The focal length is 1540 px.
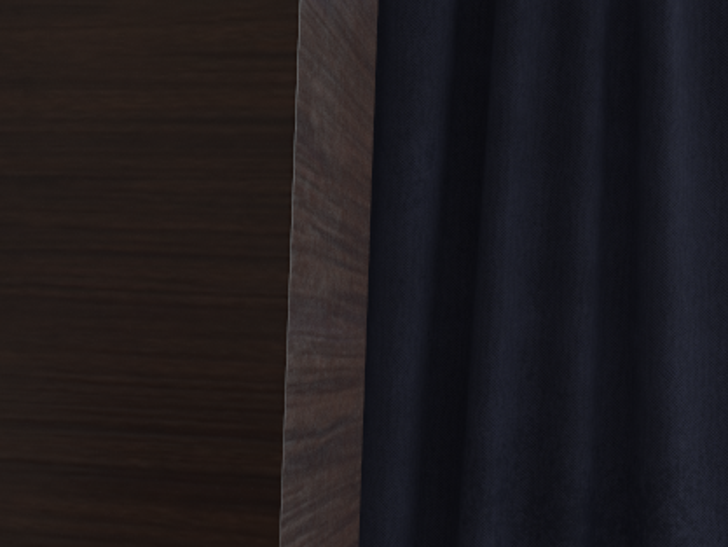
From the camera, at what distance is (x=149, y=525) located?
47.3 inches

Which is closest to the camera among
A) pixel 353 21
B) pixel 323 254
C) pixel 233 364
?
pixel 233 364

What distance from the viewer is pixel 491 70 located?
2.81 metres

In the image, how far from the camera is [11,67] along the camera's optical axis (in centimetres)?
124

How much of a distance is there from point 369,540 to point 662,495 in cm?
51

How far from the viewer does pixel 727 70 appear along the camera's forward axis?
279 cm

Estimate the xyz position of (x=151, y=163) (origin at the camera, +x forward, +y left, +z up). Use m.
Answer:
(1.22, 0.17, 0.09)

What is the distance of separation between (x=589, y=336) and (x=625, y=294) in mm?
115

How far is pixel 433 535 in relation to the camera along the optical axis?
2.85 meters

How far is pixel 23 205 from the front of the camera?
4.03 feet

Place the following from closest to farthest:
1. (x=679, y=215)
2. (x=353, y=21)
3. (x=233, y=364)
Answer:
(x=233, y=364) < (x=353, y=21) < (x=679, y=215)

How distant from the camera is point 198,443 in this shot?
1200 mm

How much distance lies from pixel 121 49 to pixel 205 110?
9 cm

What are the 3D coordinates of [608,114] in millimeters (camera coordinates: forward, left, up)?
(2840, -432, 284)

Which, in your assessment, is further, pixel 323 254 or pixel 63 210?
pixel 323 254

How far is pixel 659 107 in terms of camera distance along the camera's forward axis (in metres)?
2.75

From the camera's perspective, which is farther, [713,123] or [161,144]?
[713,123]

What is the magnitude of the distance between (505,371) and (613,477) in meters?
0.28

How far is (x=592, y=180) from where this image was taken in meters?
2.78

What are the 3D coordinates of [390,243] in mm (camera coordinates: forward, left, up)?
(2786, -45, 53)

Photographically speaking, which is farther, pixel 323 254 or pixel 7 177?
pixel 323 254

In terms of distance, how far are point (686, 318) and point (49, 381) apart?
1.73 m

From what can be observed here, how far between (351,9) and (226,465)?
1.64ft
